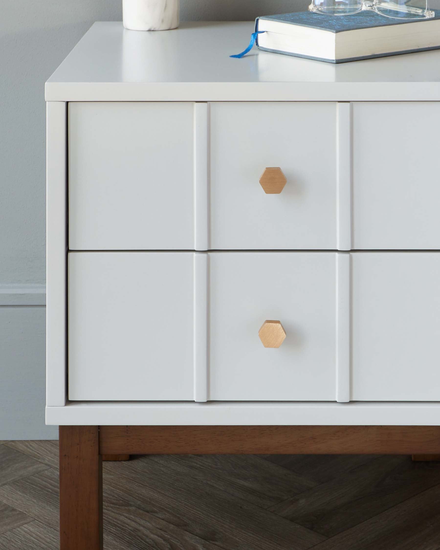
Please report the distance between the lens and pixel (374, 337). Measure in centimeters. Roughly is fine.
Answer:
107 cm
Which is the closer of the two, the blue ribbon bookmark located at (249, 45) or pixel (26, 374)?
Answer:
The blue ribbon bookmark located at (249, 45)
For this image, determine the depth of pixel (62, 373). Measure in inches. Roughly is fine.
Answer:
42 in
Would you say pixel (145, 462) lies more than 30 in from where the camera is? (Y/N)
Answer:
Y
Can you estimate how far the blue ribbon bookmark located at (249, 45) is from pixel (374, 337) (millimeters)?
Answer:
366 mm
